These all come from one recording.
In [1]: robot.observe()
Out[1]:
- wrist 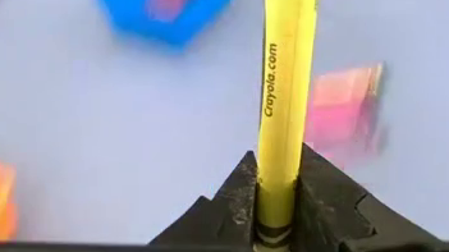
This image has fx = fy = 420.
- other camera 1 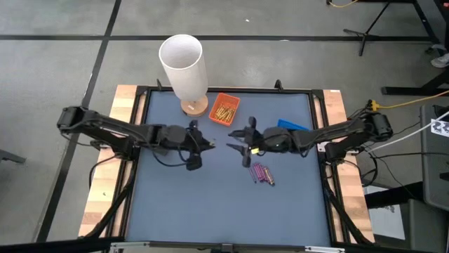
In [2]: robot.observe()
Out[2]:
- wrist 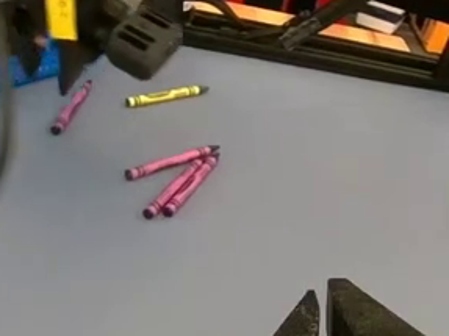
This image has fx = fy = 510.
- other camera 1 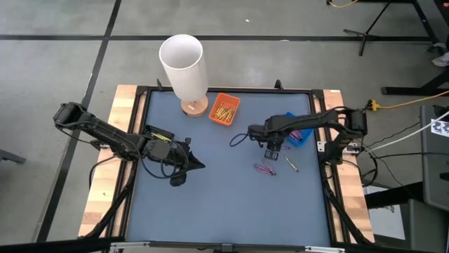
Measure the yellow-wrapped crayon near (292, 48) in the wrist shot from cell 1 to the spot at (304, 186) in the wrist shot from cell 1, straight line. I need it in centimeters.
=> 2.7 centimetres
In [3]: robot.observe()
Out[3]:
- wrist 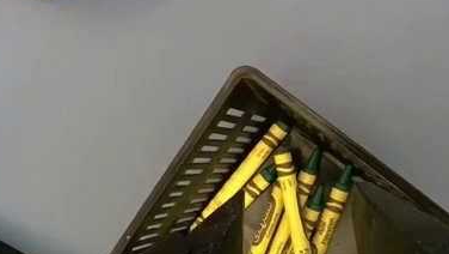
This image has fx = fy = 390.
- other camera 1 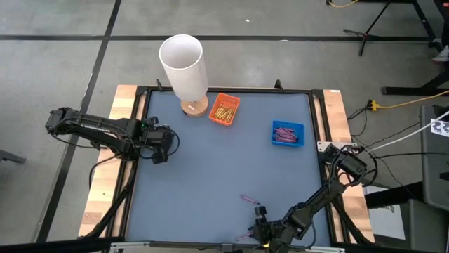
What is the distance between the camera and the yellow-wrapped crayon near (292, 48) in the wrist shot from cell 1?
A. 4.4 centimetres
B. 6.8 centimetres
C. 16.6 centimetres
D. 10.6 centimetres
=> B
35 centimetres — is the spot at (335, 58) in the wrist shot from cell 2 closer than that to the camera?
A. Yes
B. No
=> B
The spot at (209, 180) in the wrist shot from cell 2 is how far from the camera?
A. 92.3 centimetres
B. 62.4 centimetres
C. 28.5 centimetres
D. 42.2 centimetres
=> D
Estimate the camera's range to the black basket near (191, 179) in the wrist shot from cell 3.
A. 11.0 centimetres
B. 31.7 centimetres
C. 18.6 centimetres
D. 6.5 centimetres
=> C
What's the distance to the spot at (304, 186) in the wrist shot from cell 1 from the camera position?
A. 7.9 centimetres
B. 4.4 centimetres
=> A
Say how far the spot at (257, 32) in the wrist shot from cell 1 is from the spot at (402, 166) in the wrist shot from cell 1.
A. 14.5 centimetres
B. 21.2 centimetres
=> B
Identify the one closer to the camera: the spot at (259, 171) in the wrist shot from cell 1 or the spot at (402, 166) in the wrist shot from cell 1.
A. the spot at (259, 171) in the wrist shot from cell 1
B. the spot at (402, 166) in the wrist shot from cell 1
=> A
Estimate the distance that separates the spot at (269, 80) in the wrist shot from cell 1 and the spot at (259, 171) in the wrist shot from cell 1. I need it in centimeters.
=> 2.0 centimetres
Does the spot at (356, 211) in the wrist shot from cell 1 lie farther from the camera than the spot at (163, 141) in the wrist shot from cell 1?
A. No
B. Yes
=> A
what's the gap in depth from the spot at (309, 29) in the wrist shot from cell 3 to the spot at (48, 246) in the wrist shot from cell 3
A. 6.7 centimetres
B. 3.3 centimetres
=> A
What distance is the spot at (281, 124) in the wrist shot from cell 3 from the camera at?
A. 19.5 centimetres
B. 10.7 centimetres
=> A
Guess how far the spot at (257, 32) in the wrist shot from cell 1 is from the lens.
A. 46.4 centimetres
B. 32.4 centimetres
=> A
